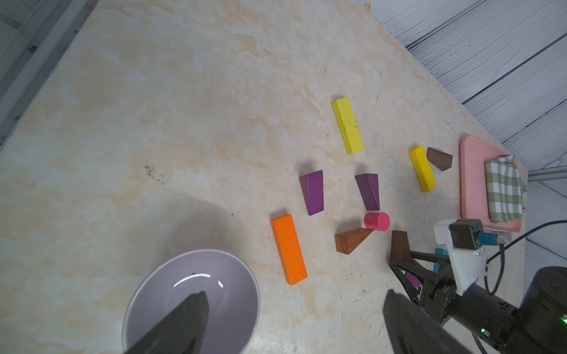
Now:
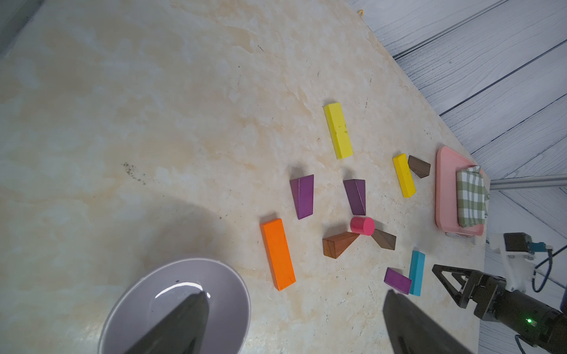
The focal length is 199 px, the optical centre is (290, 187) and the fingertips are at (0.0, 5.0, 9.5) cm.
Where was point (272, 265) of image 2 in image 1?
[284, 260]
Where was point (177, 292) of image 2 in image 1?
[193, 282]
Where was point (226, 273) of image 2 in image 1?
[238, 266]
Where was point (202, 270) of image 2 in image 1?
[214, 261]
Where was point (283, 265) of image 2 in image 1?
[294, 261]
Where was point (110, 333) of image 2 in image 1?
[131, 320]
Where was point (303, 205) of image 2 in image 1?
[313, 201]
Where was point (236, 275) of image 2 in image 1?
[245, 267]
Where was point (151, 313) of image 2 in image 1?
[170, 302]
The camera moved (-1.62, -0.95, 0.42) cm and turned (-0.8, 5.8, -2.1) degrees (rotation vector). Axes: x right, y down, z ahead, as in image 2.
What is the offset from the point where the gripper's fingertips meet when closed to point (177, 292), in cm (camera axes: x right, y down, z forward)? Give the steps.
Match in image 1: (193, 282)
Lens distortion: small
Corrected for the turn = (193, 282) rotated by (0.8, -5.8, 2.1) degrees = (164, 280)
Disparity in x = 164 - 177 = -13 px
Pixels from centre = 164 - 290 = -126 px
Depth = (focal length * move right - pixels from centre * move ahead) / disparity = (199 * (-1.62) - (-126) * 0.42) / (-13) = (-322.38 - (-52.92)) / (-13) = -269.46 / (-13) = 20.7 cm
Right of the camera: about -11.8 cm
Down from the camera: about 10.2 cm
Offset = (right, down, depth) - fingertips = (-11.8, 10.2, 20.7) - (0.0, 5.0, 9.5) = (-11.8, 5.2, 11.2) cm
Between the fingers? no
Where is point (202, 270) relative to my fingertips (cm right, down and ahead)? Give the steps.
Match in image 1: (214, 261)
Lens distortion: small
Corrected for the turn = (214, 261) rotated by (0.8, -5.8, 2.1) degrees = (188, 258)
Disparity in x = 188 - 202 = -14 px
Pixels from centre = 188 - 290 = -102 px
Depth = (focal length * move right - pixels from centre * move ahead) / disparity = (199 * (-1.62) - (-102) * 0.42) / (-14) = (-322.38 - (-42.84)) / (-14) = -279.54 / (-14) = 20.0 cm
Right of the camera: about -8.8 cm
Down from the camera: about 7.8 cm
Offset = (right, down, depth) - fingertips = (-8.8, 7.8, 20.0) - (0.0, 5.0, 9.5) = (-8.8, 2.8, 10.5) cm
Between the fingers? no
